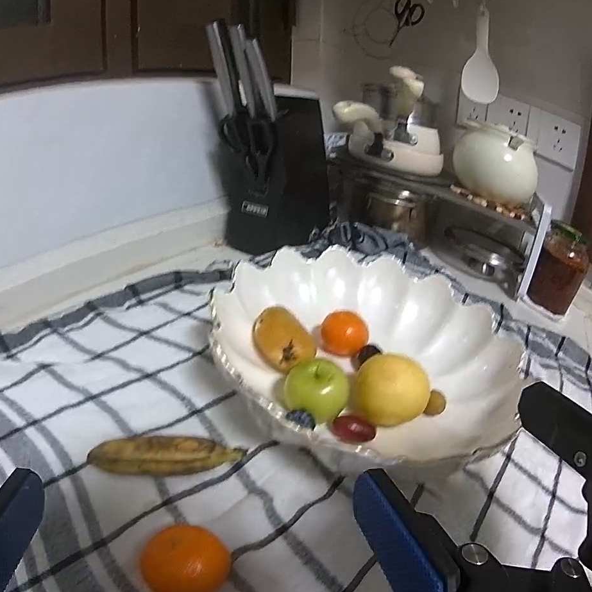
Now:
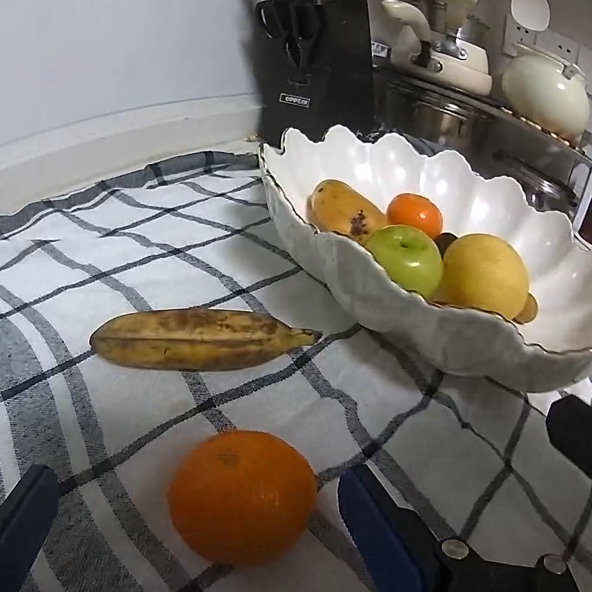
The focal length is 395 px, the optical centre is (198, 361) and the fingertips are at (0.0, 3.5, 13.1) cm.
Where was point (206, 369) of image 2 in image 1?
[169, 475]
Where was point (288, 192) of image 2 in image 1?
[230, 331]
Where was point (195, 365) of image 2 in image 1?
[161, 473]
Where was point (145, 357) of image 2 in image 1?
[126, 469]
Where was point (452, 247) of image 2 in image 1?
[363, 366]
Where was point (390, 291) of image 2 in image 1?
[287, 428]
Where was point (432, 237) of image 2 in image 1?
[352, 354]
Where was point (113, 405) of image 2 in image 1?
[105, 501]
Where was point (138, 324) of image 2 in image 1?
[120, 449]
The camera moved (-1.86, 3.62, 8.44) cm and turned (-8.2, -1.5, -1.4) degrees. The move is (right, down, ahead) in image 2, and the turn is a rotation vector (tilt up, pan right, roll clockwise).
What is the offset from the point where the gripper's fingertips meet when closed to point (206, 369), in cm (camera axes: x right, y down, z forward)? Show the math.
In image 1: (169, 475)
Lens distortion: too large to triangulate
Depth ≈ 18.4 cm
Right of the camera = (x − centre x) × depth ÷ focal length = (206 − 198) × 18.4 ÷ 395 = 0.4 cm
Down from the camera = (y − centre y) × depth ÷ focal length = (369 − 361) × 18.4 ÷ 395 = 0.4 cm
From the fingertips = (right, down, depth) − fingertips = (0.4, 0.4, 18.4) − (0.0, 3.5, 13.1) = (0.4, -3.1, 5.3) cm
Between the fingers? no
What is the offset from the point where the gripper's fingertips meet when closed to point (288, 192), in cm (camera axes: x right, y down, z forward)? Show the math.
In image 1: (230, 331)
Lens distortion: too large to triangulate
Depth ≈ 24.0 cm
Right of the camera ≈ 6.0 cm
Down from the camera ≈ -11.2 cm
From the fingertips = (right, down, depth) − fingertips = (6.0, -11.2, 24.0) − (0.0, 3.5, 13.1) = (6.0, -14.7, 10.9) cm
Between the fingers? no
